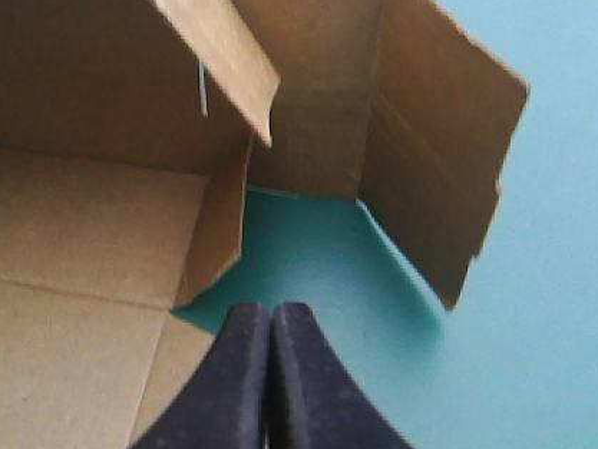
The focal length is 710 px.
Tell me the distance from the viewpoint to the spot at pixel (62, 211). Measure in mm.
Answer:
Approx. 440mm
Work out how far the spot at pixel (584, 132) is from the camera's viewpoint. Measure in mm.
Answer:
Approx. 504mm
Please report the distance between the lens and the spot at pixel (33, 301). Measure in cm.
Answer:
Approx. 41.1cm
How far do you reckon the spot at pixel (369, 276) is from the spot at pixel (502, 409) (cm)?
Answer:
Approx. 10.2cm
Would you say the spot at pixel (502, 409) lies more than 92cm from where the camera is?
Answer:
No
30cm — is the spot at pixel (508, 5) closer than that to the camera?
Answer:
No
